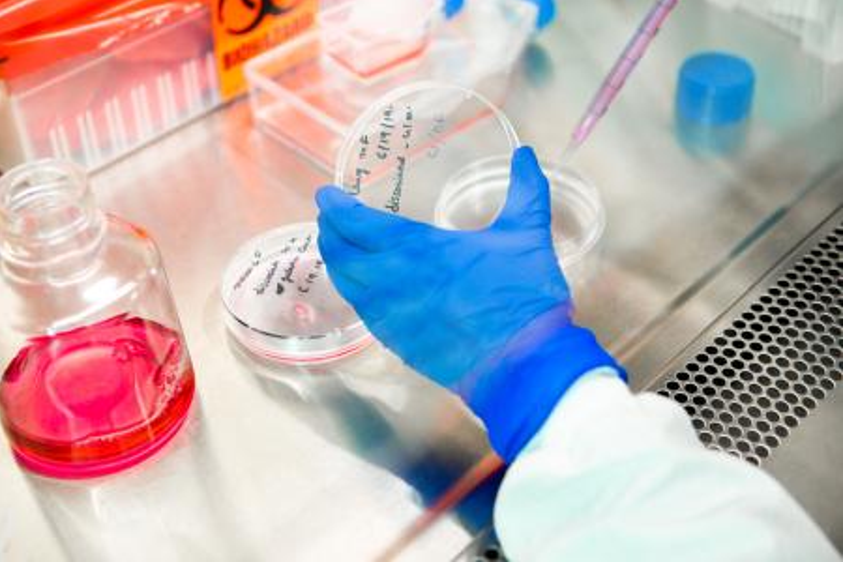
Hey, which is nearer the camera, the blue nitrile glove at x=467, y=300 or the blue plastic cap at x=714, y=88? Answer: The blue nitrile glove.
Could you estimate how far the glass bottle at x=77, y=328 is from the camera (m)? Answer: 0.83m.
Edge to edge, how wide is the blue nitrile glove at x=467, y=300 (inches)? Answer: 4in.
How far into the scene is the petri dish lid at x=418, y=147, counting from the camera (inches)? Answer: 36in.
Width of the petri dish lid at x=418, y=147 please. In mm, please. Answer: 93mm.
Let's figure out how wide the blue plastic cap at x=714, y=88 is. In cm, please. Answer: 5cm.
